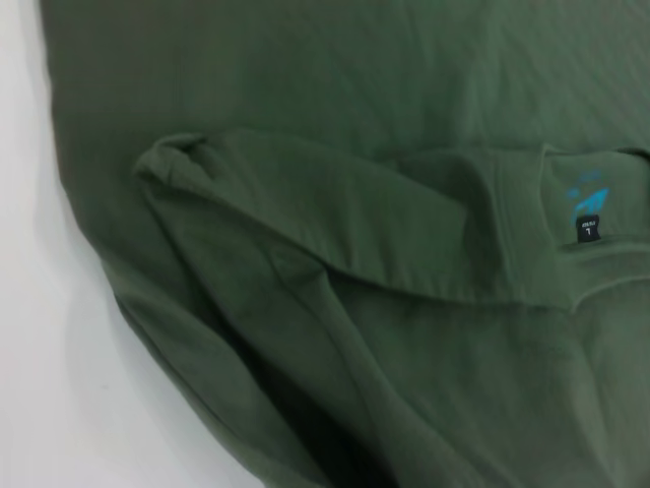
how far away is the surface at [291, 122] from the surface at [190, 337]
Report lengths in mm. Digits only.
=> 114
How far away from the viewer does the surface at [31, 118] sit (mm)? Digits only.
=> 228
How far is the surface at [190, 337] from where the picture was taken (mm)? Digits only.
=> 220
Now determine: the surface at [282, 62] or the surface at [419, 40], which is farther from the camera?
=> surface at [419, 40]
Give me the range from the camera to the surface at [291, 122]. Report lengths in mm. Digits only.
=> 283
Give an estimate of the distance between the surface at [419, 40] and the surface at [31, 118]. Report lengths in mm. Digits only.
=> 210
